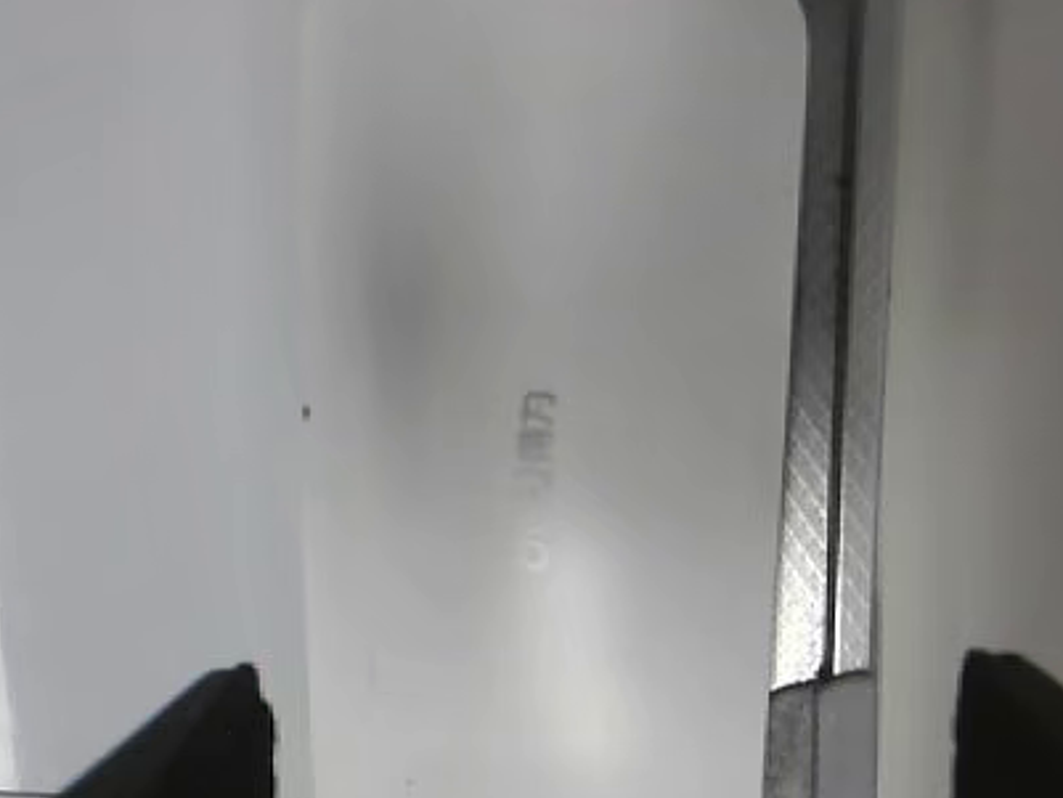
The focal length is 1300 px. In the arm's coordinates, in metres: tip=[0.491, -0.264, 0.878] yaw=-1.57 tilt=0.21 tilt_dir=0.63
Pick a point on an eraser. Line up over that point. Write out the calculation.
Eraser: at (547, 404)
Where the gripper would land: (646, 573)
Gap right in the picture ≈ -0.013 m
Gap up in the picture ≈ 0.022 m
Picture right, in the arm's axes = (cos(yaw), sin(yaw)) = (cos(-1.57), sin(-1.57)) = (0.001, -1.000)
Picture up, in the arm's axes = (-sin(yaw), cos(yaw)) = (1.000, 0.001)
Move = gap right × picture right + gap up × picture up = -0.013 × (0.001, -1.000) + 0.022 × (1.000, 0.001) = (0.022, 0.013) m
Goal = tip + move = (0.491, -0.264) + (0.022, 0.013) = (0.513, -0.251) m
Length of the move = √(0.022² + 0.013²) = 0.026 m
Lined up already (within 0.02 m)? 0.026 ≥ 0.02, so no
